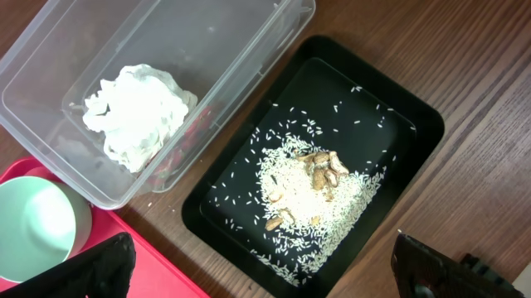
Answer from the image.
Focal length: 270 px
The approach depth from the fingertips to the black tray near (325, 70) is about 276 mm.
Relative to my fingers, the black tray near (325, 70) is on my right.
